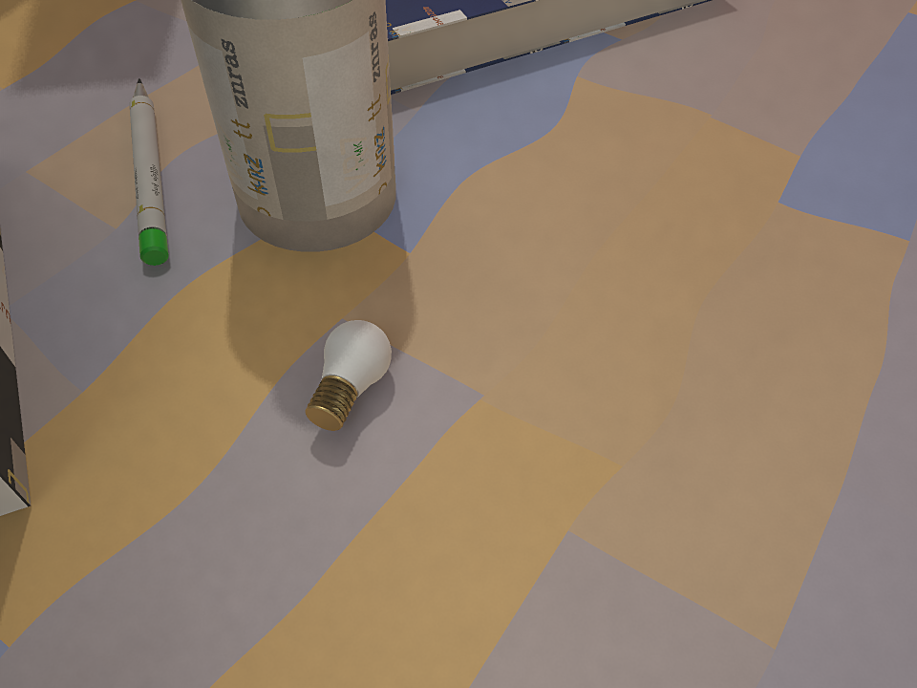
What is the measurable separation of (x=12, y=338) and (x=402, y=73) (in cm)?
18.2

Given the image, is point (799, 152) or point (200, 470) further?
point (799, 152)

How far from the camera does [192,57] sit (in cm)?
35.4

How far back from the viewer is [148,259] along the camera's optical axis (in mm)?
275

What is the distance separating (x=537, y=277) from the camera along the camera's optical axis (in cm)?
28.0

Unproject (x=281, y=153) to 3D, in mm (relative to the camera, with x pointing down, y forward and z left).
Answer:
(-59, 250, 55)

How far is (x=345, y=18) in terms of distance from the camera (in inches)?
8.75

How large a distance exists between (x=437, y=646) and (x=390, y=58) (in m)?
0.232

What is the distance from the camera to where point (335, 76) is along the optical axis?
0.766 feet

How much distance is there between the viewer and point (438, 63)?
1.124 ft

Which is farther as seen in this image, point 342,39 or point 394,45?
point 394,45

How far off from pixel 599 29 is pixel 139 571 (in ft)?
0.984

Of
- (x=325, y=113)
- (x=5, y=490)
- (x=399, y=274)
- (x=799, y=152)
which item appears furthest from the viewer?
(x=799, y=152)

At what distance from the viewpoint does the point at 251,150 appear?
0.827ft

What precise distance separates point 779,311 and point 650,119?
107 mm

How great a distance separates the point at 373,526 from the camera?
0.731ft

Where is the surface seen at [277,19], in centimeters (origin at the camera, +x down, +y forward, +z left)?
(-8.6, 21.4, 4.8)
